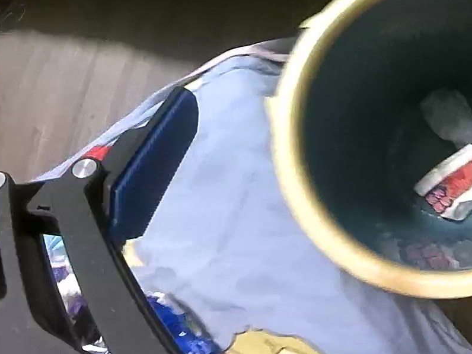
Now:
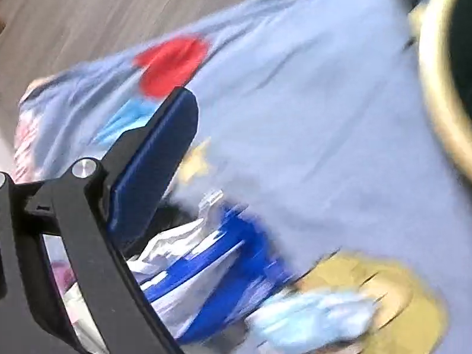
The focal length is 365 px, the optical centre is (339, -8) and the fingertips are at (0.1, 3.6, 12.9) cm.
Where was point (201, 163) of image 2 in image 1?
[134, 257]
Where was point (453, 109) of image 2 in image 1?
[313, 201]
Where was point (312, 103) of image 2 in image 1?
[202, 198]
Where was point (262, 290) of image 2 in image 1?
out of view
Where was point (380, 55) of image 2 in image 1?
[250, 145]
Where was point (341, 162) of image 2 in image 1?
[234, 250]
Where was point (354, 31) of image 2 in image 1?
[225, 124]
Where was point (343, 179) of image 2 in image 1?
[238, 266]
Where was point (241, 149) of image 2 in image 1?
[158, 243]
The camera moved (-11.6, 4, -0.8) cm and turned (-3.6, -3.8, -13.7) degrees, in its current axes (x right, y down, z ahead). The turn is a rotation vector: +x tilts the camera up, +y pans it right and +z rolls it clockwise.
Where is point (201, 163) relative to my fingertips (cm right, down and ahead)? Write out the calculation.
Match in image 1: (134, 257)
Lens distortion: too large to triangulate
Depth by eye ≈ 28.0 cm
Right of the camera ≈ -12.1 cm
Down from the camera ≈ 15.1 cm
From the fingertips = (right, down, depth) - fingertips = (-12.1, 15.1, 28.0) - (0.1, 3.6, 12.9) = (-12.2, 11.5, 15.1) cm
Between the fingers? no
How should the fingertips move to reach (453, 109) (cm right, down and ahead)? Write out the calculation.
Match in image 1: (313, 201)
Lens distortion: too large to triangulate
Depth by eye ≈ 23.6 cm
Right of the camera ≈ 7.9 cm
Down from the camera ≈ 8.2 cm
From the fingertips = (right, down, depth) - fingertips = (7.9, 8.2, 23.6) - (0.1, 3.6, 12.9) = (7.8, 4.6, 10.7) cm
Between the fingers? no
